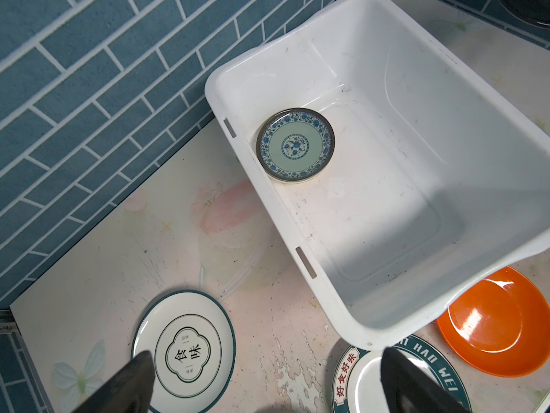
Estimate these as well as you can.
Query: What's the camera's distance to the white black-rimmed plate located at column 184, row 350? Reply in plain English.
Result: The distance between the lens and the white black-rimmed plate located at column 184, row 350 is 367 mm.
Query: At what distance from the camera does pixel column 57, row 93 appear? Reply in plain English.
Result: Pixel column 57, row 93 lies at roughly 320 mm from the camera.
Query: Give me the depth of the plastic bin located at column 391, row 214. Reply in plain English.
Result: From the lens, the plastic bin located at column 391, row 214 is about 416 mm away.
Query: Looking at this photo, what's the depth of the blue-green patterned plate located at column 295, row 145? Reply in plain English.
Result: The range from the camera to the blue-green patterned plate located at column 295, row 145 is 465 mm.
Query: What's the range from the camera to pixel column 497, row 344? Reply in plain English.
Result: Measured from the camera, pixel column 497, row 344 is 338 mm away.
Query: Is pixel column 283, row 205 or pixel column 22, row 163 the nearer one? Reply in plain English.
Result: In the depth comparison of pixel column 283, row 205 and pixel column 22, row 163, the closer one is pixel column 283, row 205.
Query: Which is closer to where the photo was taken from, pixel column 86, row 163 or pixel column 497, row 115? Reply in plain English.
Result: Pixel column 86, row 163 and pixel column 497, row 115 differ in depth, and the closer of them is pixel column 497, row 115.
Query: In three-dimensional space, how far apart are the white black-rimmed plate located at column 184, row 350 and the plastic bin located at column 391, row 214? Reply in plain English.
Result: The distance from the white black-rimmed plate located at column 184, row 350 to the plastic bin located at column 391, row 214 is 417 mm.
